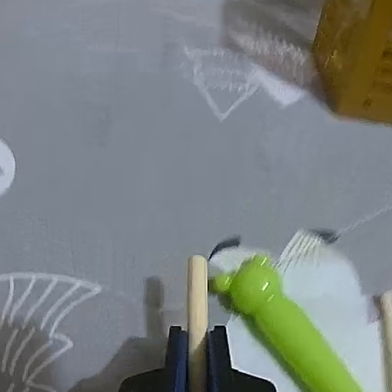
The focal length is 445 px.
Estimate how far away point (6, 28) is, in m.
0.256
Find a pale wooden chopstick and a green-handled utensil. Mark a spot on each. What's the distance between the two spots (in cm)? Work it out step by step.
Pale wooden chopstick: at (199, 299), depth: about 12.8 cm
Green-handled utensil: at (292, 349), depth: about 14.0 cm
Difference in the image plane: about 3.6 cm
Depth difference = 14.0 - 12.8 = 1.2 cm
Distance = sqrt(difference in the image plane^2 + depth difference^2) = sqrt(3.6^2 + 1.2^2) = 3.8 cm
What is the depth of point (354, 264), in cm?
17.0
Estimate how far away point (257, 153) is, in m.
0.201
